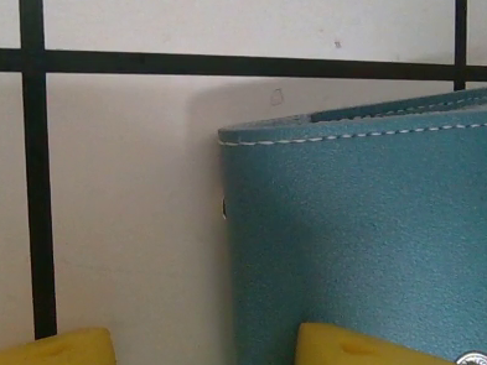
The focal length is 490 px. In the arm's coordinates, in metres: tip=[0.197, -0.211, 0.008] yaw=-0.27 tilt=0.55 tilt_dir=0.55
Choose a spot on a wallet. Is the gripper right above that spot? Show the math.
Wallet: pixel (405, 239)
Going straight down, the gripper lands at: (190, 336)
Error right in the picture: about 0.036 m
Error up in the picture: about 0.020 m
Picture right, in the arm's axes = (cos(yaw), sin(yaw)) = (cos(-0.27), sin(-0.27)) = (0.964, -0.267)
Picture up, in the arm's axes = (-sin(yaw), cos(yaw)) = (0.267, 0.964)
Move = error right * picture right + error up * picture up = 0.036 * (0.964, -0.267) + 0.020 * (0.267, 0.964) = (0.040, 0.010) m
New position = tip + move = (0.197, -0.211) + (0.040, 0.010) = (0.237, -0.201) m
Distance to move = sqrt(0.040^2 + 0.010^2) = 0.041 m
Lined up (within 0.02 m)? 0.041 >= 0.02, so no
